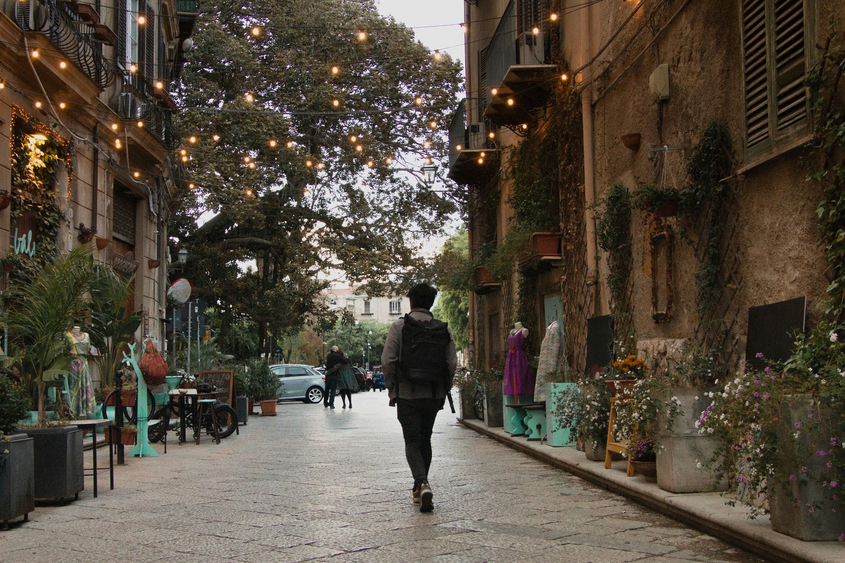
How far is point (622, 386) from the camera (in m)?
8.95
